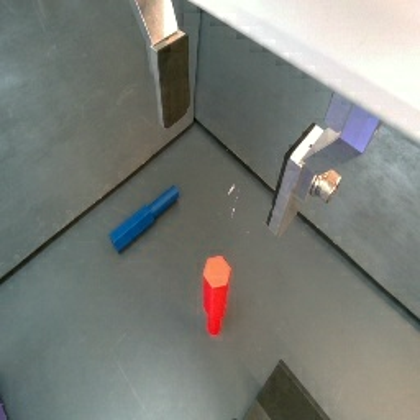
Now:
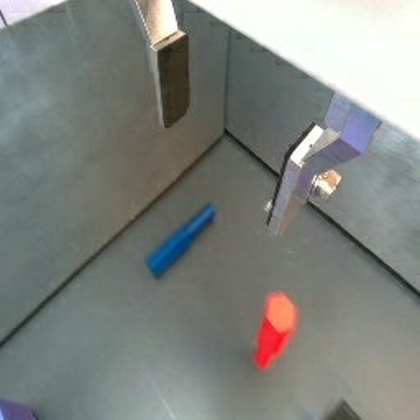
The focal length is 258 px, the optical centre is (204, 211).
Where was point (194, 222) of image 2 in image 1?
[157, 202]
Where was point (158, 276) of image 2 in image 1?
[120, 251]
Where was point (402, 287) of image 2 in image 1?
[349, 266]
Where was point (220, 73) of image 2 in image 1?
[190, 64]
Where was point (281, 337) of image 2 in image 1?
[216, 292]
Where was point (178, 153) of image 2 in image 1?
[146, 138]
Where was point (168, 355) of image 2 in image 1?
[125, 323]
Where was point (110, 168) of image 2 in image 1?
[78, 148]
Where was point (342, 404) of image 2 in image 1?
[279, 363]
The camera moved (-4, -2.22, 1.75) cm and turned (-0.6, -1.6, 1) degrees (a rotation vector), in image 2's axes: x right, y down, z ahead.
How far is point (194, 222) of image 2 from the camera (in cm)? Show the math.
Same point in image 1: (157, 202)
Lens distortion: small
Without the rotation = (157, 202) rotated by (0.6, 1.6, -1) degrees = (164, 200)
Parallax in x = 164 - 194 = -30 px
Pixels from centre = 164 - 204 = -40 px
Depth = (focal length * move right - pixels from centre * move ahead) / parallax = (258 * (-4) - (-40) * 1.75) / (-30) = (-1032 - (-70)) / (-30) = -962 / (-30) = 32.1 cm
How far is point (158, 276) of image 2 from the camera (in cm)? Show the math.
Same point in image 1: (120, 251)
Lens distortion: small, but non-square pixels can throw off triangulation
Estimated depth ≈ 31.5 cm
